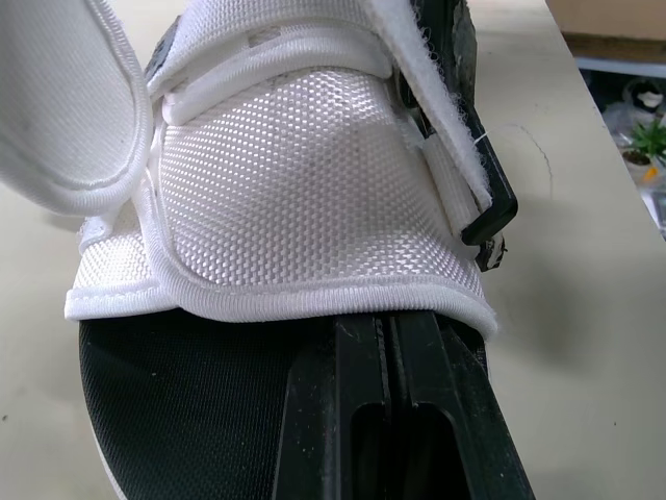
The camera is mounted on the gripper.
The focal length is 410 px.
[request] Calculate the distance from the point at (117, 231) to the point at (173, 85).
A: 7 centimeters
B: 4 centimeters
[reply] B
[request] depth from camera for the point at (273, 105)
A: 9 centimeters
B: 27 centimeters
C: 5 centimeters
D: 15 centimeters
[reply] A
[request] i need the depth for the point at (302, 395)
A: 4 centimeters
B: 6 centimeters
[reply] B
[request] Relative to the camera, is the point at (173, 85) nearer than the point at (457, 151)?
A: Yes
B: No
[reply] B
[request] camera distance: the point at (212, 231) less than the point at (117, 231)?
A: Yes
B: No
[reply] A
